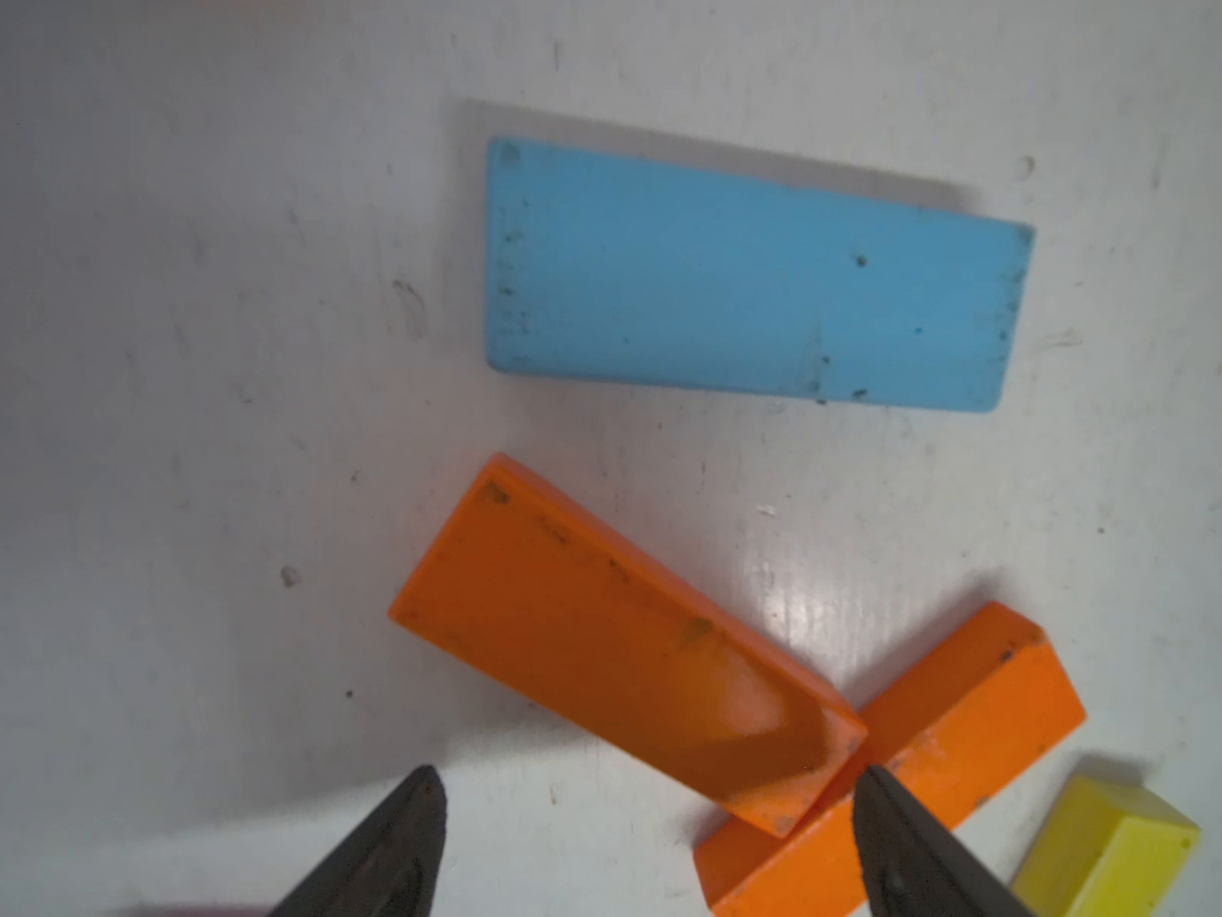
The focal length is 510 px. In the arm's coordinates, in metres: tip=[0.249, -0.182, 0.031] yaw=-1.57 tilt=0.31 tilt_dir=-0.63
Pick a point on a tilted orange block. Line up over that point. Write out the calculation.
Tilted orange block: at (612, 636)
Going straight down, the gripper lands at: (625, 774)
Offset right in the picture ≈ -0.003 m
Offset up in the picture ≈ 0.027 m
Picture right, in the arm's axes = (cos(yaw), sin(yaw)) = (cos(-1.57), sin(-1.57)) = (0.001, -1.000)
Picture up, in the arm's axes = (-sin(yaw), cos(yaw)) = (1.000, 0.001)
Move = offset right × picture right + offset up × picture up = -0.003 × (0.001, -1.000) + 0.027 × (1.000, 0.001) = (0.027, 0.003) m
Goal = tip + move = (0.249, -0.182) + (0.027, 0.003) = (0.276, -0.179) m
Length of the move = √(0.027² + 0.003²) = 0.027 m
Lined up before the move (within 0.02 m)? 0.027 ≥ 0.02, so no
